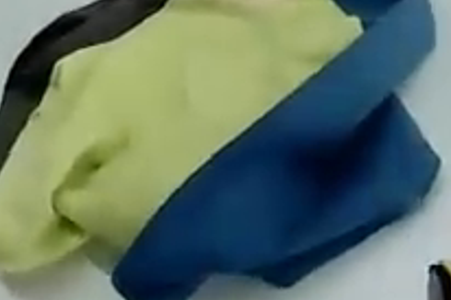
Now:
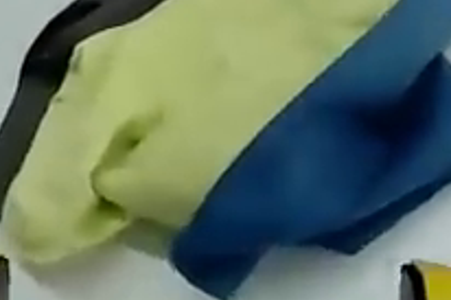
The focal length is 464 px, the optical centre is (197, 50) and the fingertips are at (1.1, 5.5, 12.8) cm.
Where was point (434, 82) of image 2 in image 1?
[383, 122]
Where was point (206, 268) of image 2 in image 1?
[146, 292]
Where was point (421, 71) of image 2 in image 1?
[372, 109]
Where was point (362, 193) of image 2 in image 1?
[297, 231]
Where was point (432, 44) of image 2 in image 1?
[386, 83]
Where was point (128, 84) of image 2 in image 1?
[97, 106]
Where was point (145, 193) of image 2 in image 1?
[101, 215]
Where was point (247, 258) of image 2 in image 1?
[184, 286]
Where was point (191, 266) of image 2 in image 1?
[132, 289]
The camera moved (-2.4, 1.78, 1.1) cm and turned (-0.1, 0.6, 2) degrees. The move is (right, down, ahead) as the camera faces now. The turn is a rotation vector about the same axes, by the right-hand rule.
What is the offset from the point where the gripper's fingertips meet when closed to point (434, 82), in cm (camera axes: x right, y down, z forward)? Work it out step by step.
In image 1: (383, 122)
Lens distortion: too large to triangulate
Depth ≈ 21.2 cm
Right of the camera ≈ 11.9 cm
Down from the camera ≈ 1.6 cm
From the fingertips = (right, down, depth) - fingertips = (11.9, 1.6, 21.2) - (1.1, 5.5, 12.8) = (10.8, -3.9, 8.4) cm
Between the fingers? no
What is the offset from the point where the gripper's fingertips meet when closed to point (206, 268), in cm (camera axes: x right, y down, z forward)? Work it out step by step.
In image 1: (146, 292)
Lens distortion: too large to triangulate
Depth ≈ 17.0 cm
Right of the camera ≈ 0.4 cm
Down from the camera ≈ 8.7 cm
From the fingertips = (right, down, depth) - fingertips = (0.4, 8.7, 17.0) - (1.1, 5.5, 12.8) = (-0.7, 3.2, 4.2) cm
Between the fingers? no
